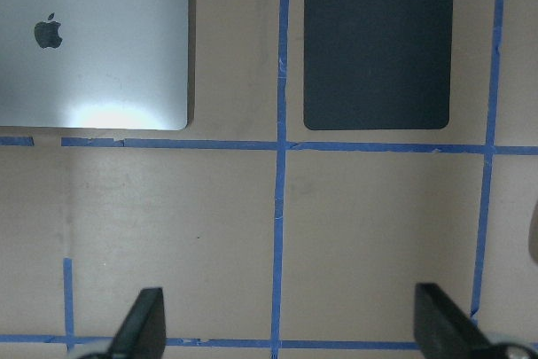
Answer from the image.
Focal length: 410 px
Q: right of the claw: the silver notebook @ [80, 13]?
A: no
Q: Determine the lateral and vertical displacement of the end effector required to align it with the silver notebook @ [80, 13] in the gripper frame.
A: left by 204 mm, up by 169 mm
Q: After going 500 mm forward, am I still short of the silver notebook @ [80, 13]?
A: no
